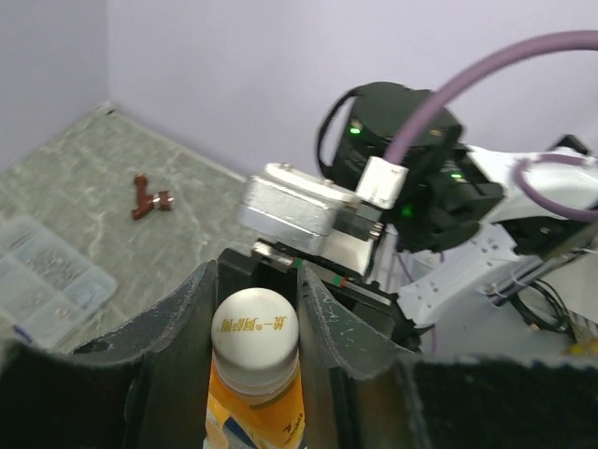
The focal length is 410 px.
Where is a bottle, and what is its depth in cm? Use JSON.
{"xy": [254, 373], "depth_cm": 12.6}
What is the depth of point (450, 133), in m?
0.239
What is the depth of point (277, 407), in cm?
14.9
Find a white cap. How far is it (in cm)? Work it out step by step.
Position in the image: (254, 318)
Edges: (255, 288), (255, 396)
Apparent size = 396 - 288 = 108 px
Real size ≈ 3.7 cm
Distance from the camera = focal length × real size / apparent size = 410 × 3.7 / 108 = 14.0 cm
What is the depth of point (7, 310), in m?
0.566
